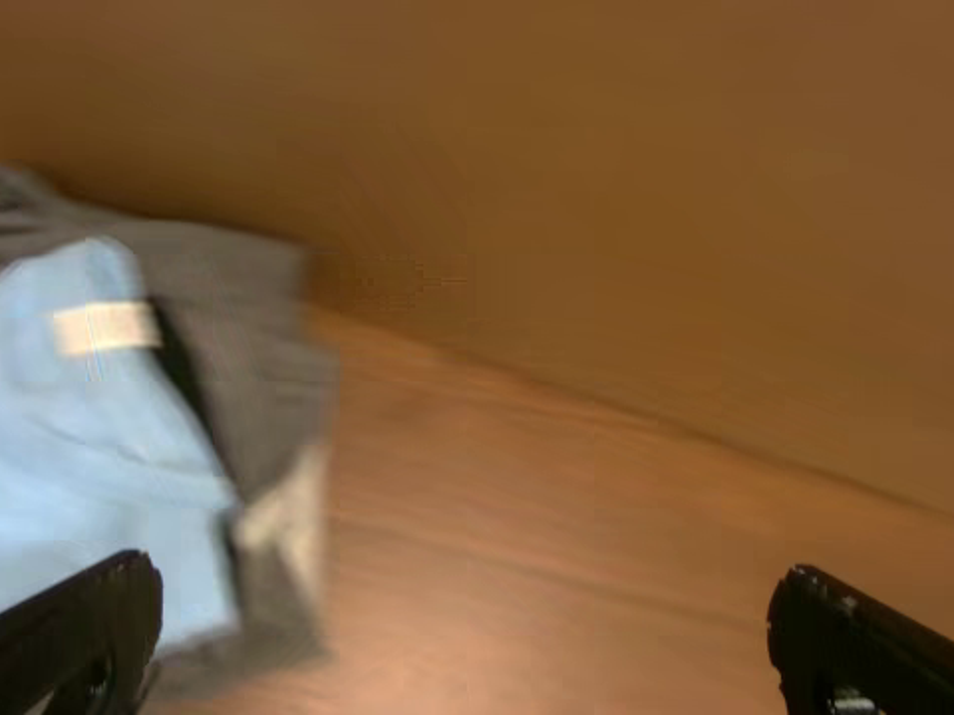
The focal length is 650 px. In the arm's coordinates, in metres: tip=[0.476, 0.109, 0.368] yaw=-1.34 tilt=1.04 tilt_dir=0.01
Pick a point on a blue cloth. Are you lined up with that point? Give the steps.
Blue cloth: at (22, 459)
Where the gripper would land, going straight down: (248, 703)
Gap right in the image ≈ -0.136 m
Gap up in the image ≈ 0.100 m
Image right, in the arm's axes = (cos(yaw), sin(yaw)) = (cos(-1.34), sin(-1.34)) = (0.229, -0.973)
Image up, in the arm's axes = (-sin(yaw), cos(yaw)) = (0.973, 0.229)
Move = gap right × image right + gap up × image up = -0.136 × (0.229, -0.973) + 0.100 × (0.973, 0.229) = (0.066, 0.155) m
Target = tip + move = (0.476, 0.109) + (0.066, 0.155) = (0.542, 0.264) m
Distance to move = √(0.066² + 0.155²) = 0.168 m
Lined up (within 0.02 m)? 0.168 ≥ 0.02, so no
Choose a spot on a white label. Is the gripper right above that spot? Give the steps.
White label: at (102, 326)
Where the gripper would land, going straight down: (248, 703)
Gap right in the image ≈ -0.120 m
Gap up in the image ≈ 0.178 m
Image right, in the arm's axes = (cos(yaw), sin(yaw)) = (cos(-1.34), sin(-1.34)) = (0.229, -0.973)
Image up, in the arm's axes = (-sin(yaw), cos(yaw)) = (0.973, 0.229)
Move = gap right × image right + gap up × image up = -0.120 × (0.229, -0.973) + 0.178 × (0.973, 0.229) = (0.146, 0.158) m
Target = tip + move = (0.476, 0.109) + (0.146, 0.158) = (0.622, 0.267) m
Distance to move = √(0.146² + 0.158²) = 0.215 m
Lined up (within 0.02 m)? 0.215 ≥ 0.02, so no
